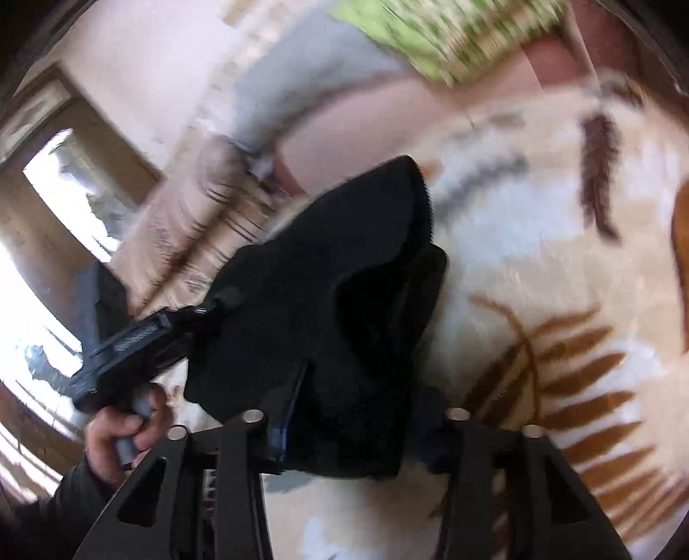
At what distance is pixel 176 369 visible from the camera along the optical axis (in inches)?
16.49

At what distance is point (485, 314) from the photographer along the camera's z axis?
0.446 ft

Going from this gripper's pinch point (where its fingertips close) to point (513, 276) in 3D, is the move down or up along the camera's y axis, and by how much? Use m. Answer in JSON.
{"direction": "up", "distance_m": 0.048}

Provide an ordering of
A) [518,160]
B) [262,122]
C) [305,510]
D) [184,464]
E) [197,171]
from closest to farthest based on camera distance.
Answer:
[184,464] < [305,510] < [518,160] < [197,171] < [262,122]

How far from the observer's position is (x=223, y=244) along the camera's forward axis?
572mm

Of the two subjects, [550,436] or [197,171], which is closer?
[550,436]

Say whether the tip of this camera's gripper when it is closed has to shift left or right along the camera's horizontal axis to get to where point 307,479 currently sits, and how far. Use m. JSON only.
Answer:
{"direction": "left", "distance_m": 0.032}

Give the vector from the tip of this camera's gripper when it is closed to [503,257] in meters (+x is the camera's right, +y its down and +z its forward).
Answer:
(0.098, -0.061, 0.021)

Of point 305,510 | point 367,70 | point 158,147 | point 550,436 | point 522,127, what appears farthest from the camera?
point 158,147

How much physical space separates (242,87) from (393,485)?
0.92m

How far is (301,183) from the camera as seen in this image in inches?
26.08

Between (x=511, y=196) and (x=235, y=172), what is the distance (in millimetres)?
551

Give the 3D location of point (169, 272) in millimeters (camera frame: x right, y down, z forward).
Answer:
(-447, -57, 540)

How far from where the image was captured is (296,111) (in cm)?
51.0

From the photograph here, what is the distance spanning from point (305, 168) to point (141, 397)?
62.7 centimetres

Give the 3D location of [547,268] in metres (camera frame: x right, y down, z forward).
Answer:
(0.116, -0.016, 0.123)

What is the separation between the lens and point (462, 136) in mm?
317

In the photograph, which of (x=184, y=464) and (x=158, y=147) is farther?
(x=158, y=147)

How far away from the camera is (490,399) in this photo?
10.8 centimetres

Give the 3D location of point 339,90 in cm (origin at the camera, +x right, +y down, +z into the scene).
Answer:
(-2.2, -43.4, 43.8)

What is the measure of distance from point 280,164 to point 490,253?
668 mm

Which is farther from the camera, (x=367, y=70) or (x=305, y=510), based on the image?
(x=367, y=70)

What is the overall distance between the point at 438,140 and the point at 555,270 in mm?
339

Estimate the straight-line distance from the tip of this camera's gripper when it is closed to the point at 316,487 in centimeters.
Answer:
10.0

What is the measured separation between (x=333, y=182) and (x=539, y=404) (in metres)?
0.63

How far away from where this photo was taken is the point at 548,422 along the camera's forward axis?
86 millimetres

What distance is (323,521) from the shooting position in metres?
0.12
